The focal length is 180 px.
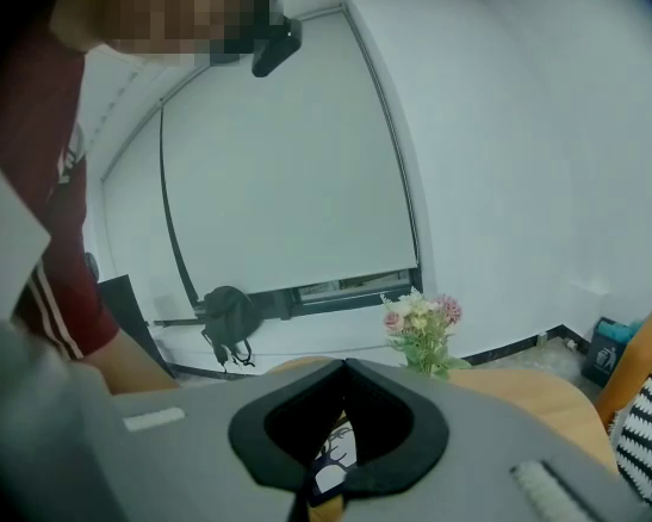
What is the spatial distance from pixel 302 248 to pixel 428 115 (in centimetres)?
92.2

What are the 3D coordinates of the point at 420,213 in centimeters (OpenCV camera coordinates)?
(44.4, -23.0, 77.9)

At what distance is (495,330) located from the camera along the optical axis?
68.1cm

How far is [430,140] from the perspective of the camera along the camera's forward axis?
612mm

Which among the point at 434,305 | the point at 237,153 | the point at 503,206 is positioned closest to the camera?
the point at 434,305

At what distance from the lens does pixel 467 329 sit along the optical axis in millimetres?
720

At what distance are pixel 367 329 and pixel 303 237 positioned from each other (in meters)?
0.61

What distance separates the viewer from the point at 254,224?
107.7 centimetres

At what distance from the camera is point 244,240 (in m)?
1.11

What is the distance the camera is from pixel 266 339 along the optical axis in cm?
102.2

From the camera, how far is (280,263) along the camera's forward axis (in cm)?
109.3

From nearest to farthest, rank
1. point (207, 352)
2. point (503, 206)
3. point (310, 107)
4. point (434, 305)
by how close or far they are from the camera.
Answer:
point (434, 305) → point (503, 206) → point (310, 107) → point (207, 352)

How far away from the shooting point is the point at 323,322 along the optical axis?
1073mm

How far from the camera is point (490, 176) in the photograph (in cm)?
57.3

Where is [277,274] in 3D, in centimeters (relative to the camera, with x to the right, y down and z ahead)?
(-30.7, 8.4, 111.5)

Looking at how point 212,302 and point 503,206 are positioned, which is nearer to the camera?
point 503,206

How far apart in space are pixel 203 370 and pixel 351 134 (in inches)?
77.90

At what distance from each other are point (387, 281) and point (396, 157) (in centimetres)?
81.7

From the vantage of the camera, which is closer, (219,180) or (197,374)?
(219,180)

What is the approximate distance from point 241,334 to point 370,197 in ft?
3.57

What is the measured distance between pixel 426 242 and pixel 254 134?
116.3cm

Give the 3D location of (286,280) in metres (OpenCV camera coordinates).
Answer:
(-0.245, 0.121, 1.109)

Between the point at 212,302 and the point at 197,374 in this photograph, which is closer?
the point at 212,302
